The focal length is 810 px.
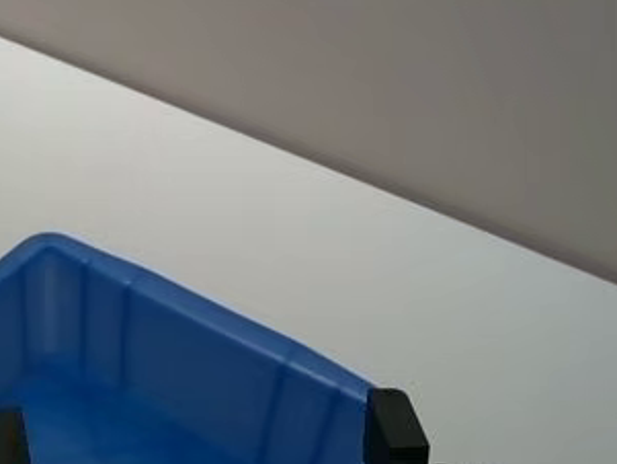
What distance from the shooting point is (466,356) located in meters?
0.444

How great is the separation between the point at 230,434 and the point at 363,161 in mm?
255

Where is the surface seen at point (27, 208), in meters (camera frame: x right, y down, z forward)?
(-0.169, -0.014, 0.468)

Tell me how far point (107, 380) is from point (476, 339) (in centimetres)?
20.1

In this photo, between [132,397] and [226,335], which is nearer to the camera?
[226,335]

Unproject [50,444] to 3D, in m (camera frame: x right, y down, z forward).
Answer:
(-0.113, 0.094, 0.343)

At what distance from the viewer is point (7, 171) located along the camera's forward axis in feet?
1.608

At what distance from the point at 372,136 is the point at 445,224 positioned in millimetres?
74

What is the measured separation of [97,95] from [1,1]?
132mm

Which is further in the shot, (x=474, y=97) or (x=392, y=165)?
(x=392, y=165)

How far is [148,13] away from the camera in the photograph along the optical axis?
565 millimetres

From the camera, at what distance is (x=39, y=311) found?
1.174 feet

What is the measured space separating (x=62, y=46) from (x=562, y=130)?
0.369 meters

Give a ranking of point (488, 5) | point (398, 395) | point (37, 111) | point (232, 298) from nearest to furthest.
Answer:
1. point (398, 395)
2. point (232, 298)
3. point (488, 5)
4. point (37, 111)

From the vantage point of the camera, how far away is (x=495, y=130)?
0.508 metres

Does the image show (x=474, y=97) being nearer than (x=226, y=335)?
No

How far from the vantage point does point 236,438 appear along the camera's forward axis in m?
0.352

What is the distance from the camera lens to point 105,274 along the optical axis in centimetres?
33.8

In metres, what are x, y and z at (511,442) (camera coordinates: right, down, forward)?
(0.094, 0.099, 0.404)

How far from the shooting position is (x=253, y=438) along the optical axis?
13.69 inches

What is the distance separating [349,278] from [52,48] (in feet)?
1.046

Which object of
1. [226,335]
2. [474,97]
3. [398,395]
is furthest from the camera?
[474,97]

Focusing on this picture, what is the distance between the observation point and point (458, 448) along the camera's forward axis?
0.394m
